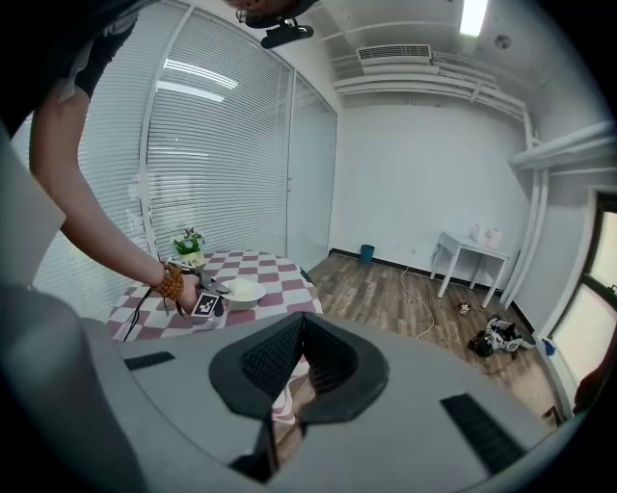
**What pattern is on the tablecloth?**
a checked pattern

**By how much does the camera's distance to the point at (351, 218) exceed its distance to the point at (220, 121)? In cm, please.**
roughly 169.4 cm

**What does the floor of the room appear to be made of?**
wood or wood-look planks

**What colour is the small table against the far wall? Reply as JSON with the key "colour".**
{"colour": "white"}

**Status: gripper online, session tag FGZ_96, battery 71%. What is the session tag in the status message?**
The session tag is FGZ_96.

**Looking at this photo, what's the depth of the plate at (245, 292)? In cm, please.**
roughly 41.4 cm

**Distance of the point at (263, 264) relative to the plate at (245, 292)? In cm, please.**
roughly 28.0 cm

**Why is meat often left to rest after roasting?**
Resting lets the juices settle back into the meat so that less runs out when it is cut.

